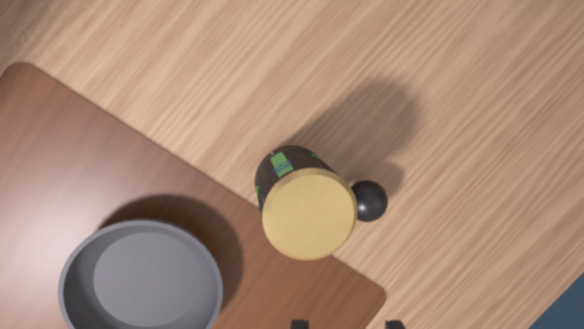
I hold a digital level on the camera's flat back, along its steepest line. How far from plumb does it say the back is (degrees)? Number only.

75

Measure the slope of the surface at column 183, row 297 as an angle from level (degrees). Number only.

0

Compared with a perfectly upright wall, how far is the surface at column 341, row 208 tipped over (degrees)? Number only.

90

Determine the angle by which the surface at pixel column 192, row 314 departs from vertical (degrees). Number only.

52

